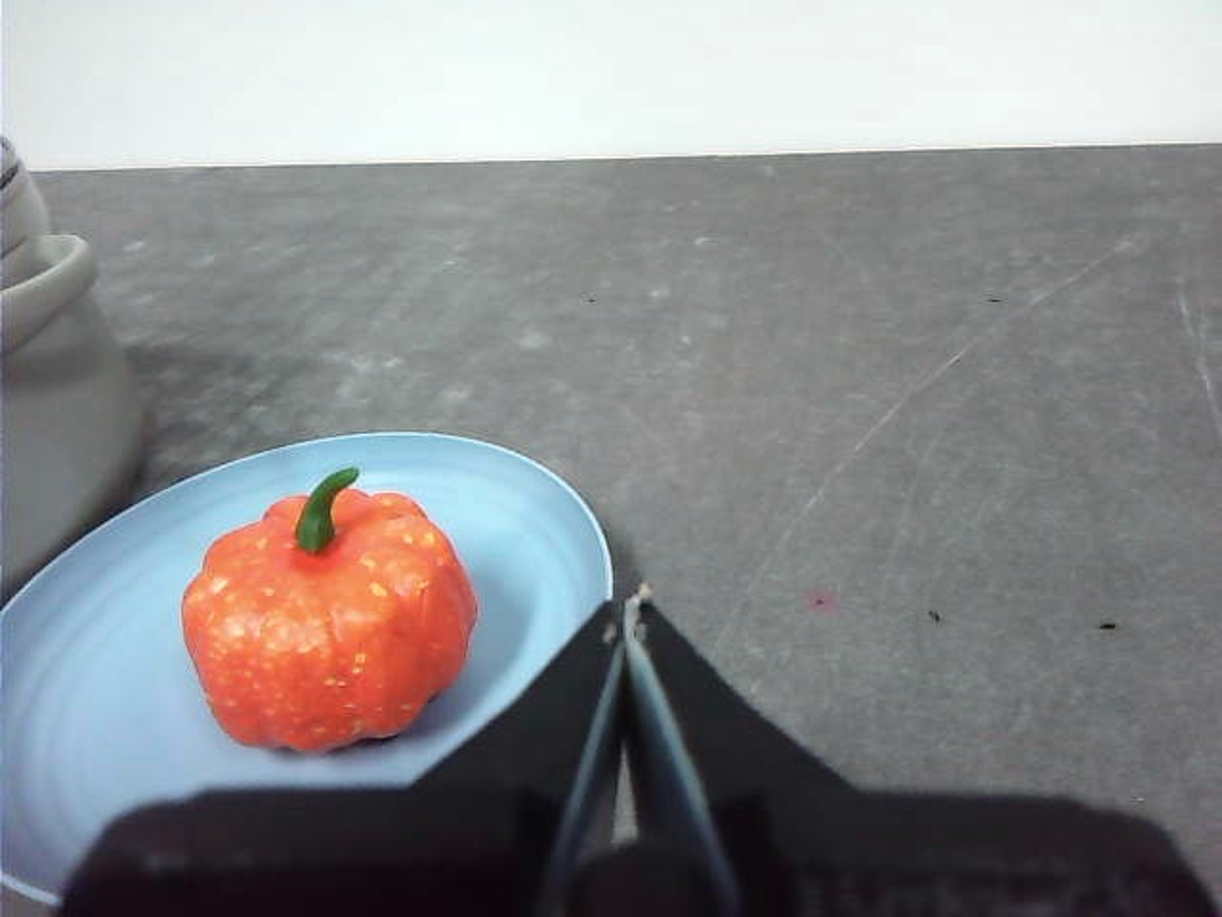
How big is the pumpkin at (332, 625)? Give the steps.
Physical size ≈ 7.9 cm
Opposite edges: (283, 498), (375, 737)
Size in the image = √((375 - 283)² + (737 - 498)²) = 256 px
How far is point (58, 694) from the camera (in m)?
0.273
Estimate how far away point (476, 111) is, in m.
0.733
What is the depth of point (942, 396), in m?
0.389
